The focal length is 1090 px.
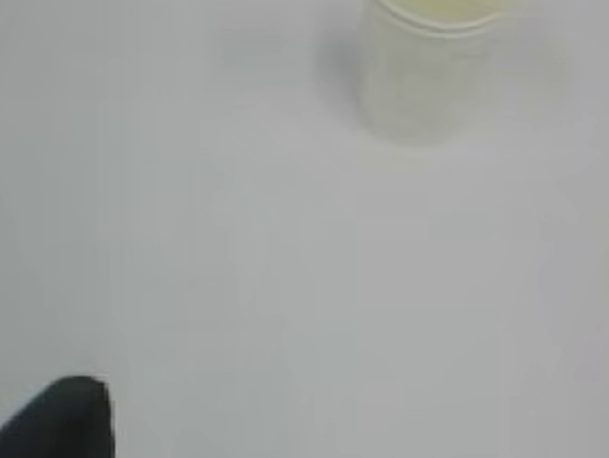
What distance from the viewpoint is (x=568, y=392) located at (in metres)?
0.439

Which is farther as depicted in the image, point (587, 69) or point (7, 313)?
point (587, 69)

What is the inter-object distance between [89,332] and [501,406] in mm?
166

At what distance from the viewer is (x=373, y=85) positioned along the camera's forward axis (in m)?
0.511

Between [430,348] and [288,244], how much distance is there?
0.078m

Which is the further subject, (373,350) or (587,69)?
(587,69)

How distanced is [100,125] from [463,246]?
178 millimetres

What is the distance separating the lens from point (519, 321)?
459 mm

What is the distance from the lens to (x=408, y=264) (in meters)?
0.474

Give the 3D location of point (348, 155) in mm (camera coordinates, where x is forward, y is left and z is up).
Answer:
(512, -21, 35)

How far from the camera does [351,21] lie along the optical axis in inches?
22.57

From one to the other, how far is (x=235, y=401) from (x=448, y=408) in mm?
83

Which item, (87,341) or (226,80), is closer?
(87,341)

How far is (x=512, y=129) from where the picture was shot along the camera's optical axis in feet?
1.743

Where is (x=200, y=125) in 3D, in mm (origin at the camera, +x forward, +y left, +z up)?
(517, 49, 50)

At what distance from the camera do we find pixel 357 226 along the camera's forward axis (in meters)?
0.486

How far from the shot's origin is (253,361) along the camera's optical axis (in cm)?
43.9

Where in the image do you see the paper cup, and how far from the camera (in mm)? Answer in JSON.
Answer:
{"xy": [432, 40], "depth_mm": 463}
